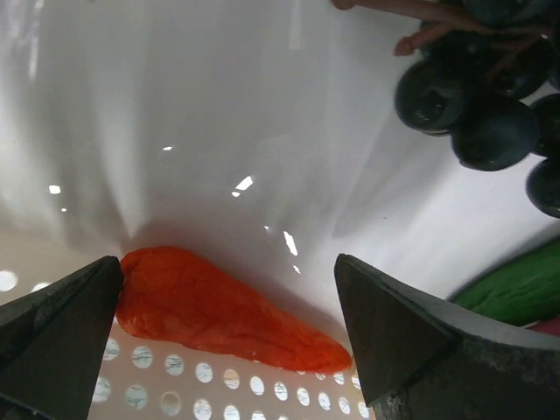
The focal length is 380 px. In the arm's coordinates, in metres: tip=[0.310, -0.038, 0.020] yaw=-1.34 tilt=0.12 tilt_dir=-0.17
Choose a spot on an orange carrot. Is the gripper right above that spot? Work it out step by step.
Orange carrot: pixel (185, 305)
Where the gripper would land: (226, 236)
Error right in the picture ~ -0.016 m
Error up in the picture ~ -0.008 m
Picture right, in the arm's axes = (cos(yaw), sin(yaw)) = (cos(-1.34), sin(-1.34)) = (0.229, -0.973)
Picture up, in the arm's axes = (-sin(yaw), cos(yaw)) = (0.973, 0.229)
Move = error right * picture right + error up * picture up = -0.016 * (0.229, -0.973) + (-0.008) * (0.973, 0.229) = (-0.011, 0.014) m
Target = tip + move = (0.310, -0.038) + (-0.011, 0.014) = (0.299, -0.024) m
Length of the move = sqrt((-0.011)**2 + 0.014**2) = 0.018 m
Lined up (within 0.02 m)? 0.018 < 0.02, so yes
